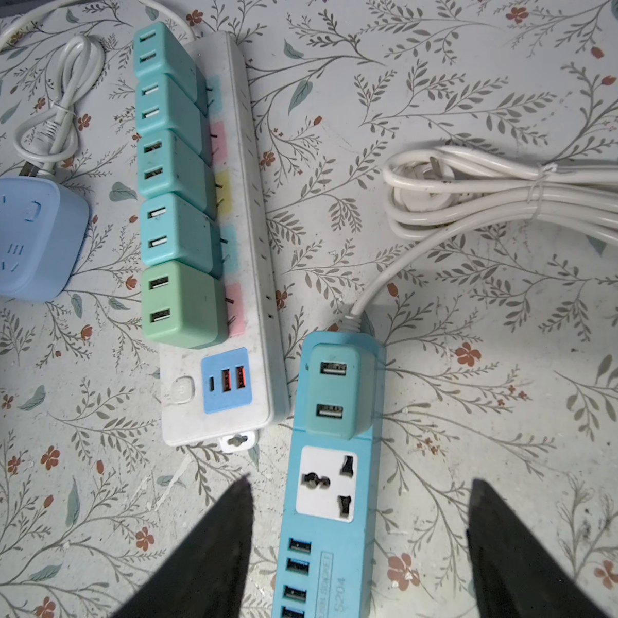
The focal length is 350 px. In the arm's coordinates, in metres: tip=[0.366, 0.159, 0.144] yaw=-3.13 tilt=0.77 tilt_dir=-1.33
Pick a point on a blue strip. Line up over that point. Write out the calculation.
Blue strip: pixel (354, 578)
Where the gripper would land: (401, 445)
Offset right in the image ≈ -0.025 m
Offset up in the image ≈ -0.060 m
Image right, in the arm's axes = (cos(yaw), sin(yaw)) = (cos(-3.13), sin(-3.13)) = (-1.000, -0.012)
Image up, in the arm's axes = (-sin(yaw), cos(yaw)) = (0.012, -1.000)
Move = offset right * image right + offset up * image up = -0.025 * (-1.000, -0.012) + (-0.060) * (0.012, -1.000) = (0.024, 0.060) m
Target = tip + move = (0.366, 0.159) + (0.024, 0.060) = (0.390, 0.219) m
Length of the move = sqrt(0.024^2 + 0.060^2) = 0.065 m
Lined up before moving (within 0.02 m)? 0.065 >= 0.02, so no
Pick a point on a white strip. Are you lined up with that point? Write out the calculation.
White strip: pixel (256, 215)
Where the gripper would land: (401, 445)
Offset right in the image ≈ -0.099 m
Offset up in the image ≈ 0.149 m
Image right, in the arm's axes = (cos(yaw), sin(yaw)) = (cos(-3.13), sin(-3.13)) = (-1.000, -0.012)
Image up, in the arm's axes = (-sin(yaw), cos(yaw)) = (0.012, -1.000)
Move = offset right * image right + offset up * image up = -0.099 * (-1.000, -0.012) + 0.149 * (0.012, -1.000) = (0.101, -0.148) m
Target = tip + move = (0.366, 0.159) + (0.101, -0.148) = (0.467, 0.011) m
Length of the move = sqrt(0.101^2 + (-0.148)^2) = 0.179 m
Lined up (within 0.02 m)? 0.179 >= 0.02, so no
